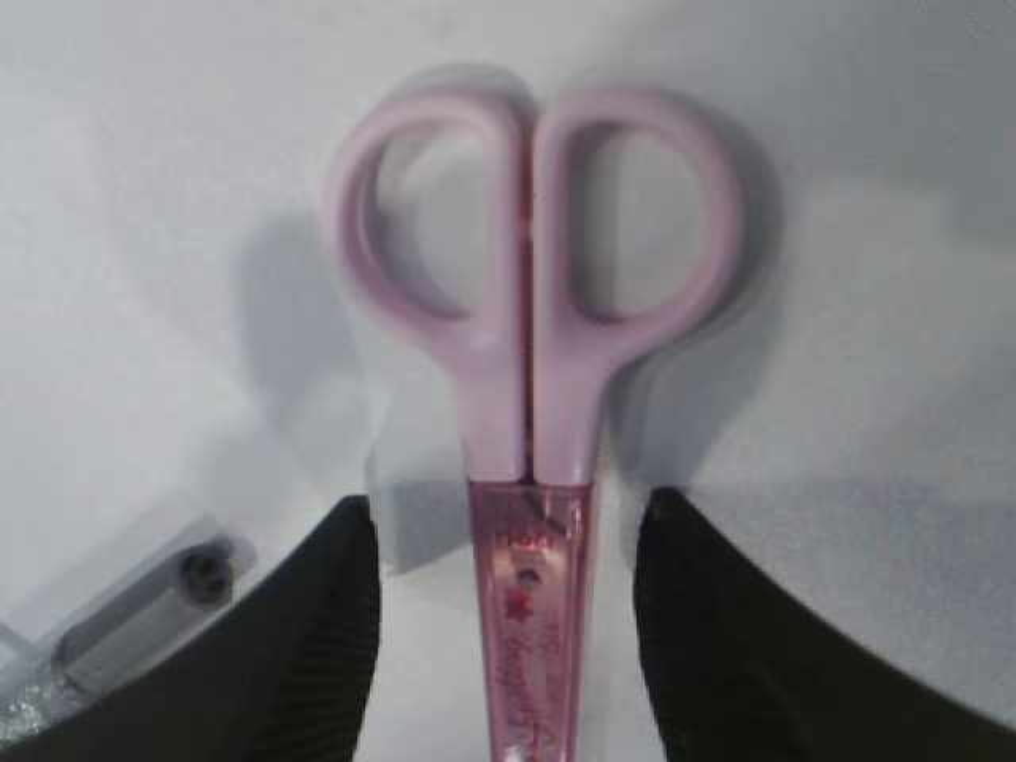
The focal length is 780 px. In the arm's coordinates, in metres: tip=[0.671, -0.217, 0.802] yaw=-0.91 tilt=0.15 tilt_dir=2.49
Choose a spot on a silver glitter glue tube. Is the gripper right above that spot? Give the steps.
Silver glitter glue tube: at (110, 634)
Spot straight below the gripper: (502, 514)
Gap right in the picture: about -0.063 m
Gap up in the picture: about -0.023 m
Picture right, in the arm's axes = (cos(yaw), sin(yaw)) = (cos(-0.91), sin(-0.91)) = (0.614, -0.790)
Picture up, in the arm's axes = (-sin(yaw), cos(yaw)) = (0.790, 0.614)
Move = gap right * picture right + gap up * picture up = -0.063 * (0.614, -0.790) + (-0.023) * (0.790, 0.614) = (-0.057, 0.036) m
New position = tip + move = (0.671, -0.217) + (-0.057, 0.036) = (0.614, -0.181) m
Distance to move = sqrt((-0.057)^2 + 0.036^2) = 0.067 m
Lined up (within 0.02 m)? 0.067 >= 0.02, so no
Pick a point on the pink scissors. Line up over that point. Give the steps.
Pink scissors: at (532, 364)
Spot straight below the gripper: (502, 514)
Gap right in the picture: about 0.004 m
Gap up in the picture: about 0.026 m
Picture right, in the arm's axes = (cos(yaw), sin(yaw)) = (cos(-0.91), sin(-0.91)) = (0.614, -0.790)
Picture up, in the arm's axes = (-sin(yaw), cos(yaw)) = (0.790, 0.614)
Move = gap right * picture right + gap up * picture up = 0.004 * (0.614, -0.790) + 0.026 * (0.790, 0.614) = (0.023, 0.013) m
New position = tip + move = (0.671, -0.217) + (0.023, 0.013) = (0.694, -0.204) m
Distance to move = sqrt(0.023^2 + 0.013^2) = 0.026 m
Already lined up (within 0.02 m)? 0.026 >= 0.02, so no
